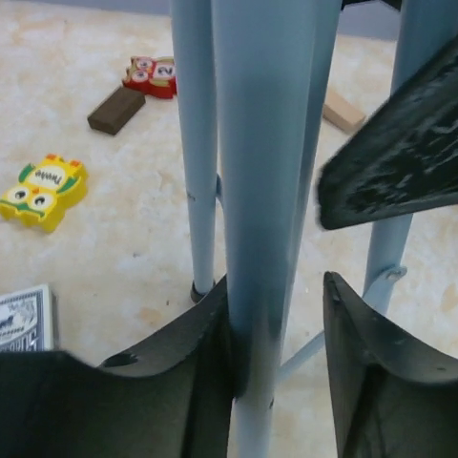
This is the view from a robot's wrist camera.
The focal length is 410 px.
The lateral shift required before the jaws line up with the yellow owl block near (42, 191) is 21 cm left.
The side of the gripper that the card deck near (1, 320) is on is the left.
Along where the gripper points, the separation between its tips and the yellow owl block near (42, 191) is 17 cm.
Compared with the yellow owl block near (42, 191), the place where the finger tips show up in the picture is lower.
